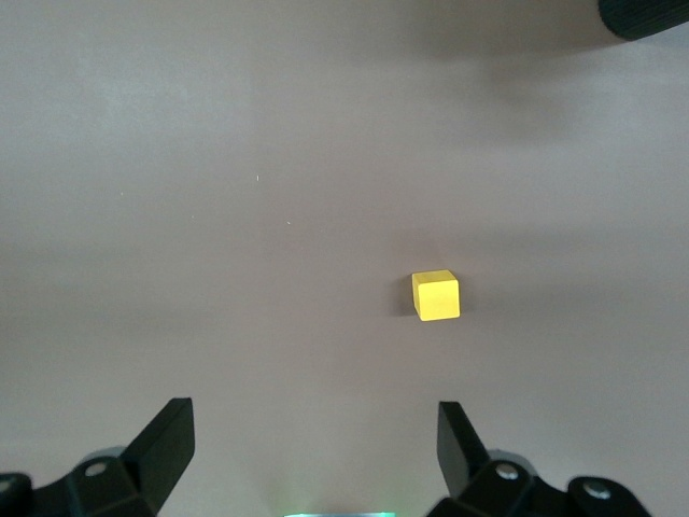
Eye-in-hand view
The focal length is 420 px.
- Is the black cylinder at (630,18)'s center x pixel coordinate less than the yellow block at (436,288)'s?
- No
- If I tell a helper to swap the black cylinder at (630,18) with the yellow block at (436,288), in which direction would they carry the yellow block at (436,288) across the image, right or left?
- Right
